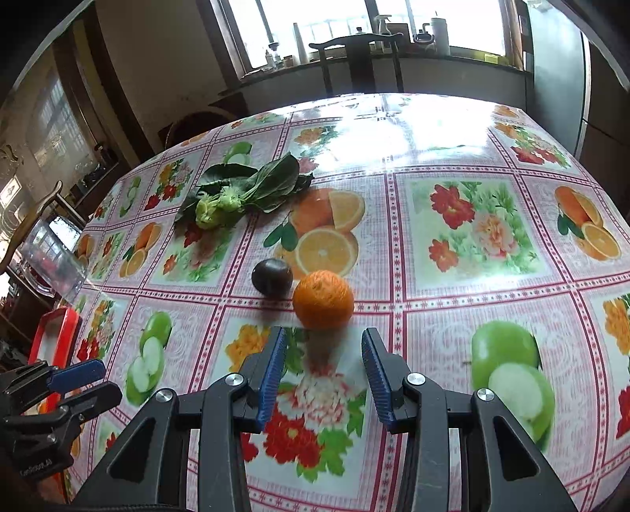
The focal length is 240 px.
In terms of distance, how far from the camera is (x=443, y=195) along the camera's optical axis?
0.170 meters

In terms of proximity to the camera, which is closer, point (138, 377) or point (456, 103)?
point (138, 377)

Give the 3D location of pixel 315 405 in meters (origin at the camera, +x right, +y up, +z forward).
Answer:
(-0.003, -0.072, 0.116)

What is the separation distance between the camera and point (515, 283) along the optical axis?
4.55 inches

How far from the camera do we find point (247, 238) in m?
0.207

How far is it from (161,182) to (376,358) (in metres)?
0.404

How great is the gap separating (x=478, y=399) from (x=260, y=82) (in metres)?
1.595

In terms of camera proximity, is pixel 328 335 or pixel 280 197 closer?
pixel 328 335

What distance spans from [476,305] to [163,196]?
396 millimetres

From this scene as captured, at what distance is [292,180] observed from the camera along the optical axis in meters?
0.210

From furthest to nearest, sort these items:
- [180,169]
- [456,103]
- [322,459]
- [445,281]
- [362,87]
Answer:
[362,87]
[180,169]
[456,103]
[445,281]
[322,459]

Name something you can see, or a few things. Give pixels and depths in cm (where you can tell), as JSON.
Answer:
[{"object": "dark plum", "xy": [272, 277], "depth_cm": 15.0}, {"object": "clear glass mug", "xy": [51, 264]}, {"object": "orange tangerine", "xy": [323, 299], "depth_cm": 12.5}, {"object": "dark chair", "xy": [356, 59]}]

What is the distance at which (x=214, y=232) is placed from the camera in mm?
225

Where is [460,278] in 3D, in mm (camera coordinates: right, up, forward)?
(87, -5, 134)

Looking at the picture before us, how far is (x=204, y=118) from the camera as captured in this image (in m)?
1.247

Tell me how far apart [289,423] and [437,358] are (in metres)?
0.086

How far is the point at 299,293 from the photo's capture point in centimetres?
13.1

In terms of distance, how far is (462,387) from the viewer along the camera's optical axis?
97mm
